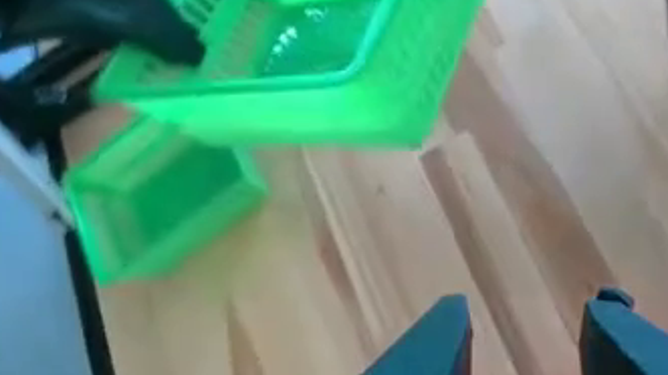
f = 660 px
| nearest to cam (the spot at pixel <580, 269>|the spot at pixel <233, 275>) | spot at pixel <580, 269> |
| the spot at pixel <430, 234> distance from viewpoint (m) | 0.484 |
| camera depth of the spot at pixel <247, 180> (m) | 0.532 |
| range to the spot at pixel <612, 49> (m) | 0.455 |
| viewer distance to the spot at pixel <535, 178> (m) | 0.457 |
